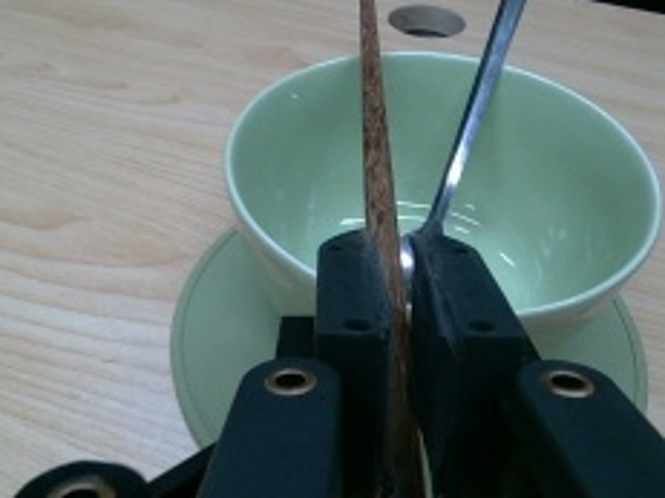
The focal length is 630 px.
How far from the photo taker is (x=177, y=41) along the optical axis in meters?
0.373

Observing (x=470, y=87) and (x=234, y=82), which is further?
(x=234, y=82)

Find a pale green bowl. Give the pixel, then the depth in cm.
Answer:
(580, 194), 20.2 cm

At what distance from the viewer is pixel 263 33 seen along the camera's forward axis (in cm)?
38.5

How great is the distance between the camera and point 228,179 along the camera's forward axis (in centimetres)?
16.4

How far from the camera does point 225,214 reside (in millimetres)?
262

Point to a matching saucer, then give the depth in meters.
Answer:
(211, 338), 0.209 meters

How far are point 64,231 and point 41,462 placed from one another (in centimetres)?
10.1

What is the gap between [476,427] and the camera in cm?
7.7

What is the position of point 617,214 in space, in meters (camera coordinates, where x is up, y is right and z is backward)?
(0.010, 0.083, -0.181)

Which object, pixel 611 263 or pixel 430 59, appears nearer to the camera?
pixel 611 263

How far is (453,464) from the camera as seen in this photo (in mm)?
79

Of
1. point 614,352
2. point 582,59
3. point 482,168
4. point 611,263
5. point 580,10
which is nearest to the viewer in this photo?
point 611,263

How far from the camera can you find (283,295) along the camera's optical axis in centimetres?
16.1

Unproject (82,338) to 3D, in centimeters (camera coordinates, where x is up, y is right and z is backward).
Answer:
(-3.1, -8.5, -21.3)

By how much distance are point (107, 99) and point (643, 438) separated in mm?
317

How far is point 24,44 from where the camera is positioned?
36.8 centimetres

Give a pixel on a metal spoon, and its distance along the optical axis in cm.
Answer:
[482,93], 21.2 cm

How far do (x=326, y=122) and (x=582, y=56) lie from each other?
23.0 cm

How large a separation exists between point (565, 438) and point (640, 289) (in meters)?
0.199
